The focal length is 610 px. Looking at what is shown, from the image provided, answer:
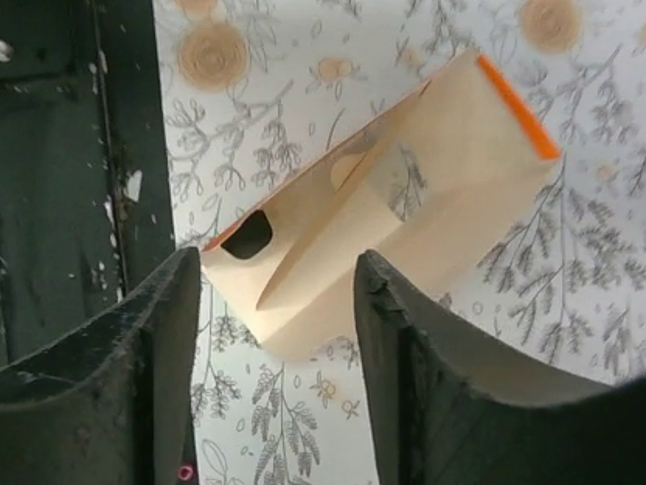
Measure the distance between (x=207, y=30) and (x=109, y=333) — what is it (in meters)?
0.272

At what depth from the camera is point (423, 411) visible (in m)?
0.086

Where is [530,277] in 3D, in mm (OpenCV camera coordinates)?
(117, 19, 356)

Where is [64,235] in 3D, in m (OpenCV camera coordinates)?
(-0.136, -0.004, 0.311)

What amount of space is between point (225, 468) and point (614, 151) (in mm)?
285

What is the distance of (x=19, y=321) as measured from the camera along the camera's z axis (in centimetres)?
30.6

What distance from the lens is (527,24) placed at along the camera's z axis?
14.19 inches

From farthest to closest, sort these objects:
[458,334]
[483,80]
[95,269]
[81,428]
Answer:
[95,269] → [483,80] → [458,334] → [81,428]

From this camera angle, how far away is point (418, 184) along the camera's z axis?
346 mm

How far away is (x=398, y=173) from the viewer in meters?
0.343

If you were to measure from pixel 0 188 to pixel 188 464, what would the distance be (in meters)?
0.174

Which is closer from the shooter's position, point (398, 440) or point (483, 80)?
point (398, 440)

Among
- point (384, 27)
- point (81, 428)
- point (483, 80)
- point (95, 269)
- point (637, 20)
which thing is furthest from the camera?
point (637, 20)

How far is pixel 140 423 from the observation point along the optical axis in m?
0.089

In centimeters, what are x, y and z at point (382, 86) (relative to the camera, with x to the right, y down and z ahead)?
(3.4, -8.9, 34.5)

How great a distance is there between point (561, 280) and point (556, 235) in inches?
1.02

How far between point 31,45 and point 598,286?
13.47 inches

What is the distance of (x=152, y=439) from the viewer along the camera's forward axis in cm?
9.8

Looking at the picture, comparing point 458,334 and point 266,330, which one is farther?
point 266,330

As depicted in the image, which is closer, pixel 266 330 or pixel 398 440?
pixel 398 440

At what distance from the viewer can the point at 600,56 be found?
368 mm

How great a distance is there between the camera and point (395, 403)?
10.6 centimetres

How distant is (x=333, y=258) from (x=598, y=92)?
7.50 inches
